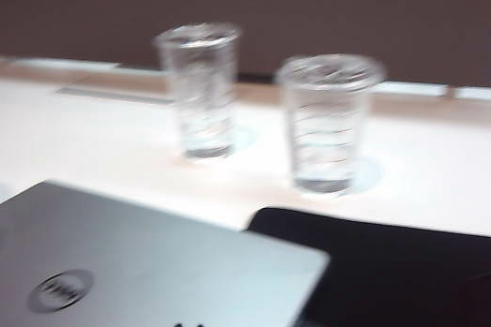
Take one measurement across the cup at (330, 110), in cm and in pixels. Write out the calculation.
True size ≈ 13.6 cm
Opposite edges: (330, 54), (330, 192)
Size in pixels = 192 - 54 = 138 px
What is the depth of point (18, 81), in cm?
93.2
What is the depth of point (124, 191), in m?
0.475
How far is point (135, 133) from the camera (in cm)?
62.2
